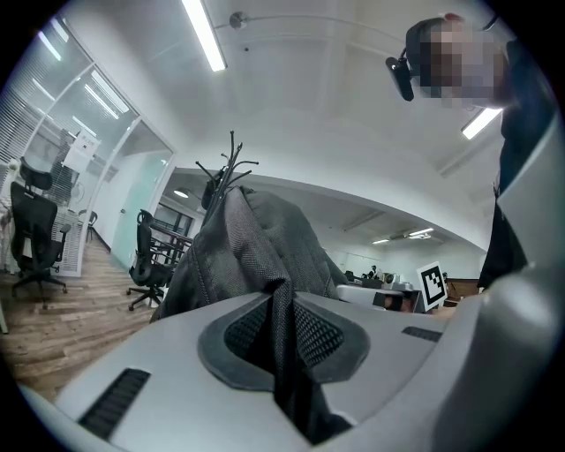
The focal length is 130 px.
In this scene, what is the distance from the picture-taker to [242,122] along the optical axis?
2193 millimetres

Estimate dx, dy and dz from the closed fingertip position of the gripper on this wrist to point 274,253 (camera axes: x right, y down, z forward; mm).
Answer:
(-14, -29, 10)

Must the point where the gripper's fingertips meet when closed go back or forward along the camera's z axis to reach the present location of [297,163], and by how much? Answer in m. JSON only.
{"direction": "forward", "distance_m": 1.740}

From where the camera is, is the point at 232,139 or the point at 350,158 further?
the point at 350,158

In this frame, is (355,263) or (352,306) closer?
(352,306)

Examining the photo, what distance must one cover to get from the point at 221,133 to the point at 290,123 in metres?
1.353

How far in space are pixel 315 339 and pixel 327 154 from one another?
2286 mm

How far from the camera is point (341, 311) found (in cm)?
7.0

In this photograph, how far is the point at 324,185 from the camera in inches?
67.84

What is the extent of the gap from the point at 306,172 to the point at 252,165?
82.1 cm

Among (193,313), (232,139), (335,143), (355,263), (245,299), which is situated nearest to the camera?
(193,313)

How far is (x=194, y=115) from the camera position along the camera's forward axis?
1844mm

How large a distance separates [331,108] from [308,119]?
470mm

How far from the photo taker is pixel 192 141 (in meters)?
2.186

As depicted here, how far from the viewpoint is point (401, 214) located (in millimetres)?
1654

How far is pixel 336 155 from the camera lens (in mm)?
1861

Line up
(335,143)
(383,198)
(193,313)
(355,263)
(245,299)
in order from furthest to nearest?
(355,263) → (335,143) → (383,198) → (245,299) → (193,313)

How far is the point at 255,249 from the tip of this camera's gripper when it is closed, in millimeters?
46

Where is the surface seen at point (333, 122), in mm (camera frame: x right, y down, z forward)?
(972, -1955, 2025)

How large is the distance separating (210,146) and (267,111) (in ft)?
4.337

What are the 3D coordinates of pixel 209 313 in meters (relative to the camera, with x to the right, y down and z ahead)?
(-0.044, 0.054, 0.068)

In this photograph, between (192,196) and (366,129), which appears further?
(192,196)

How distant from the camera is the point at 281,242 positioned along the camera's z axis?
0.131m

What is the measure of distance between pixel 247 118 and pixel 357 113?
2.074 meters

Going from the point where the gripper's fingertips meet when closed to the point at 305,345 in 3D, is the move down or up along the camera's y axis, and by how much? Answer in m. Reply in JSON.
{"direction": "down", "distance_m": 0.032}

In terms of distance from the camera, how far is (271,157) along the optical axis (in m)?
1.922

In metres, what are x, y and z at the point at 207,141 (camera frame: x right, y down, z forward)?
(-1.459, -1.673, 2.163)
